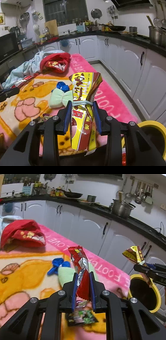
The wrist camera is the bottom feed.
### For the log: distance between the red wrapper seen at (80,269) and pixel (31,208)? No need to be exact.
approx 1563 millimeters

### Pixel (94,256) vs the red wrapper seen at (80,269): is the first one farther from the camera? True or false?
True

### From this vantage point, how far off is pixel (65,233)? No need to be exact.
It's roughly 1250 millimeters from the lens.

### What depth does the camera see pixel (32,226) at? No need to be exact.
Its depth is about 364 millimeters.

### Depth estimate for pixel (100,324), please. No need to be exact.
Depth: 195 millimeters.

